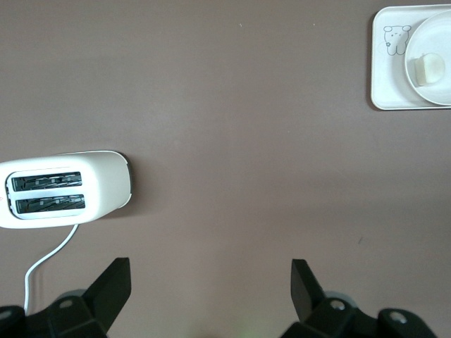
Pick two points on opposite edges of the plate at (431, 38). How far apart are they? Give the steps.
Actual span ≈ 16.9 cm
Edge pixels: (427, 19), (427, 99)
Span in pixels = 99 - 19 = 80 px
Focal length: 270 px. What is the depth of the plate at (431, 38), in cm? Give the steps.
Distance = focal length * actual span / span in pixels = 270 * 16.9 / 80 = 57.0 cm
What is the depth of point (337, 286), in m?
0.662
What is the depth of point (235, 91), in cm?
61.9
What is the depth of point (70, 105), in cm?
62.4
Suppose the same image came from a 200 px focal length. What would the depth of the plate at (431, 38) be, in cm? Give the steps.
Distance = focal length * actual span / span in pixels = 200 * 16.9 / 80 = 42.2 cm
